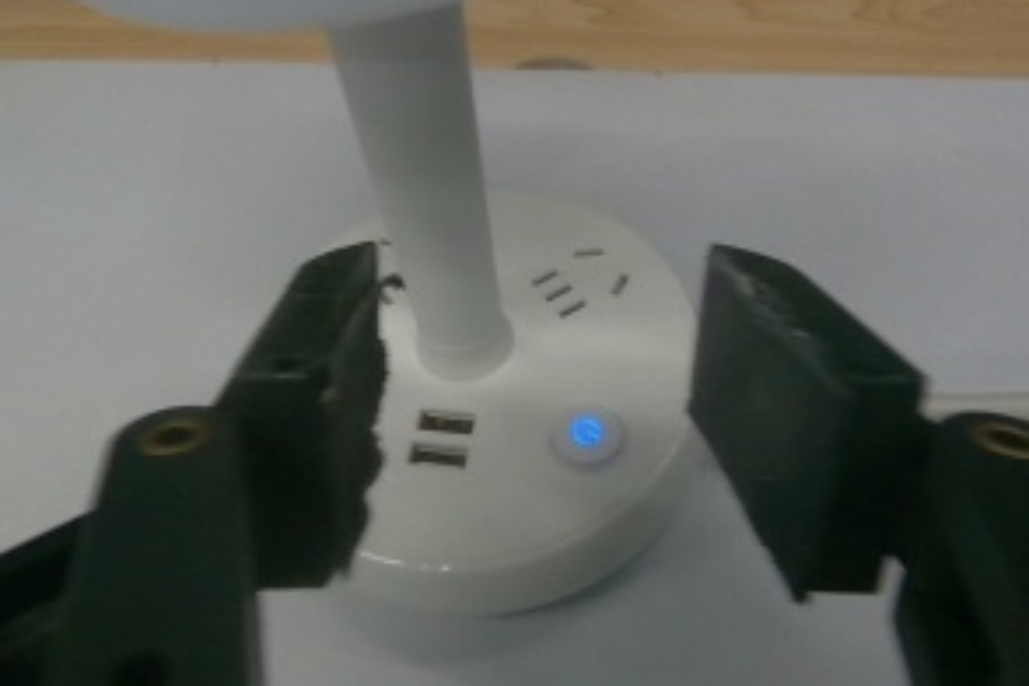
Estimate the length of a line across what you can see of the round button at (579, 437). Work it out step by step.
True size ≈ 1.5 cm
Opposite edges: (554, 437), (621, 437)
Size in pixels = 621 − 554 = 67 px
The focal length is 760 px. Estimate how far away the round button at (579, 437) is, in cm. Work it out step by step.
Distance = focal length × true size ÷ size in pixels = 760 × 1.5 ÷ 67 = 17.0 cm
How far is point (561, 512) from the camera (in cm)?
15.9
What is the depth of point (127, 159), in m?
0.315
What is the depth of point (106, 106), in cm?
34.4
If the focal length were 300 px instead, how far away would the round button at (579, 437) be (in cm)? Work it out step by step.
Distance = focal length × true size ÷ size in pixels = 300 × 1.5 ÷ 67 = 6.7 cm
